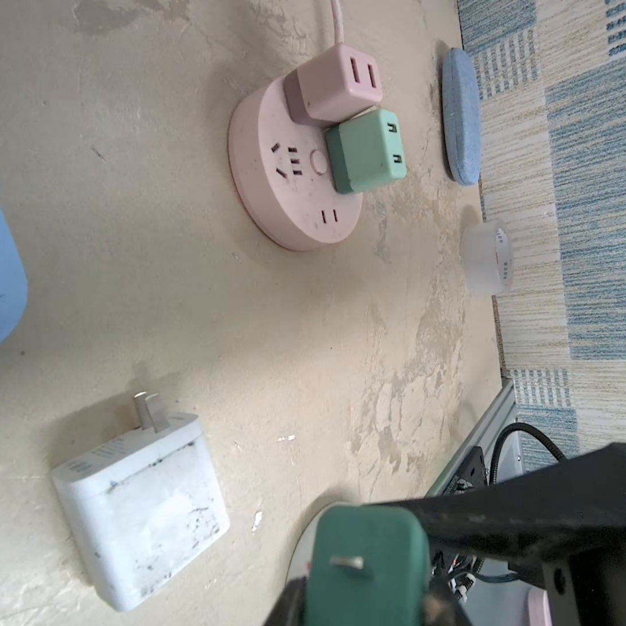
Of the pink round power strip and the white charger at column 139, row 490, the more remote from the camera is the pink round power strip.
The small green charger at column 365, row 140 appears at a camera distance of 248 mm.
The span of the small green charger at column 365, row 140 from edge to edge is 50 mm.
